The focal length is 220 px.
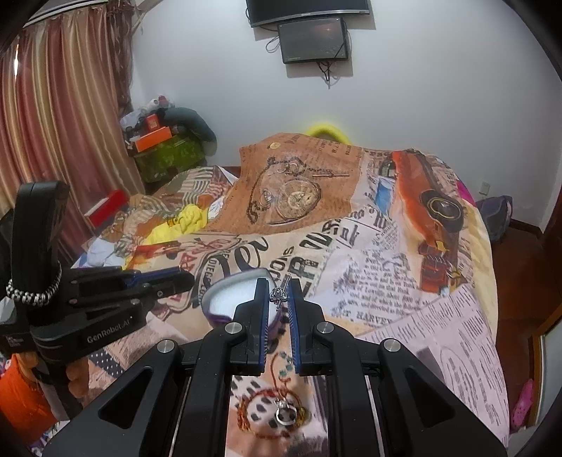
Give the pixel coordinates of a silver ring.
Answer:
(285, 415)

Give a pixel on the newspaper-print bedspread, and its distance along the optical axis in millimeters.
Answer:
(386, 281), 268 millimeters

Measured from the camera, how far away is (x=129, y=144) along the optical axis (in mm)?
1359

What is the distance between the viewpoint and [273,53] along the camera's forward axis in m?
1.045

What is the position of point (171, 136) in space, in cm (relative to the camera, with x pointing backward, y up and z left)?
(-133.7, 69.4, 74.0)

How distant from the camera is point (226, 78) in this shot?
4.118 feet

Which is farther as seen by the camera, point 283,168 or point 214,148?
point 214,148

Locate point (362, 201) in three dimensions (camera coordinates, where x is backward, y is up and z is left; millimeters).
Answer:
(-476, 71, -207)

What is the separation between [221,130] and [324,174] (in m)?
1.301

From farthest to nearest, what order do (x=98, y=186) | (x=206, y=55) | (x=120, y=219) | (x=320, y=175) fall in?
1. (x=98, y=186)
2. (x=206, y=55)
3. (x=120, y=219)
4. (x=320, y=175)

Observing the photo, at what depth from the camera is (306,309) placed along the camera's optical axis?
0.093 m

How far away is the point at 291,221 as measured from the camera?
0.546m

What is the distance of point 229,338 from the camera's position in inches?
2.85

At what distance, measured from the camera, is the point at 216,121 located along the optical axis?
4.999ft

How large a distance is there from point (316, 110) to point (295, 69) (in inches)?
12.21

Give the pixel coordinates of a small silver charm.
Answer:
[278, 294]

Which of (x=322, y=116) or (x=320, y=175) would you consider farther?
(x=322, y=116)

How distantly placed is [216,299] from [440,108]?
1467 mm

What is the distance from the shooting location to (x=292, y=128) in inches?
53.70
